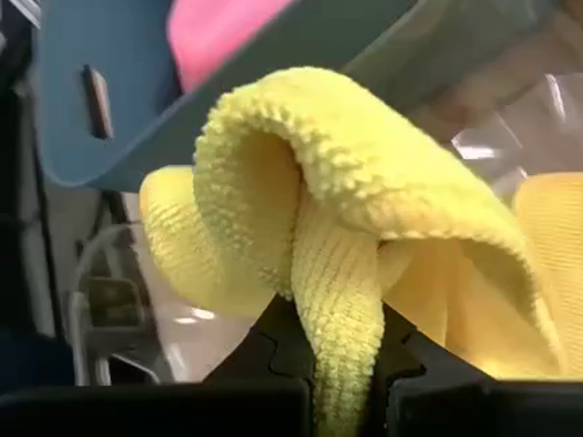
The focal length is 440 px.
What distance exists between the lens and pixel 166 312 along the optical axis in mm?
323

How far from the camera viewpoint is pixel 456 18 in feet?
0.57

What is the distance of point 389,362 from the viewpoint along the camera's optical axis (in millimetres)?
65

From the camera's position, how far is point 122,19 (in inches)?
11.76

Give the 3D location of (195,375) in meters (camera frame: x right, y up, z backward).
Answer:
(-0.066, -0.107, -0.295)

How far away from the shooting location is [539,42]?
21.3 centimetres

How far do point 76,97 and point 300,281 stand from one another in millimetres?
258

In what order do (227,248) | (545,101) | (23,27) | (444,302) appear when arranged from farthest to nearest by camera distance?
(23,27), (545,101), (444,302), (227,248)

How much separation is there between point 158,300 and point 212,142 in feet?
0.89

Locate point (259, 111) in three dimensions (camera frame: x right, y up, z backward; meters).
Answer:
(-0.006, 0.019, -0.076)

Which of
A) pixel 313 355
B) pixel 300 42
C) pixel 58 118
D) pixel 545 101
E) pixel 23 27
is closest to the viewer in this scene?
pixel 313 355

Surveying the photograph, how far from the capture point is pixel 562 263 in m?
0.17

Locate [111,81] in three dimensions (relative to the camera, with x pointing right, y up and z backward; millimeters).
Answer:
(-123, 94, -295)

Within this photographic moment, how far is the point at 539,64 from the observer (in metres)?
0.21

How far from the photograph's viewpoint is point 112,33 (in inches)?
11.71

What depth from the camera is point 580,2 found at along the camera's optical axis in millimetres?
205

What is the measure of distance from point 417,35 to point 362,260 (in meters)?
0.13

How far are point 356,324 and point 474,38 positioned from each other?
0.571 ft

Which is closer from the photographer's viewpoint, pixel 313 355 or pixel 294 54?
pixel 313 355

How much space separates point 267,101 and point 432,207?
0.110 feet

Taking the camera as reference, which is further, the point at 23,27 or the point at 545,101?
the point at 23,27

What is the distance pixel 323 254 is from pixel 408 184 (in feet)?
0.06
